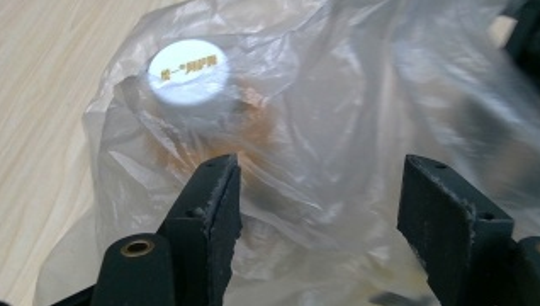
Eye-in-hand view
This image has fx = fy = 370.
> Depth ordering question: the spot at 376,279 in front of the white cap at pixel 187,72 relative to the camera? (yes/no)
no
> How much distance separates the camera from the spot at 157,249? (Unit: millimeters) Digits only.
68
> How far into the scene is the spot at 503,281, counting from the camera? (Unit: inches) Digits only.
2.7
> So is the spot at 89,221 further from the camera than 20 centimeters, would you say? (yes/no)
yes
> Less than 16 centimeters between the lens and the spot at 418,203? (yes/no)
yes
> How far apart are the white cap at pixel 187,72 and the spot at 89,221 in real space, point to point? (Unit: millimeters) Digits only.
199
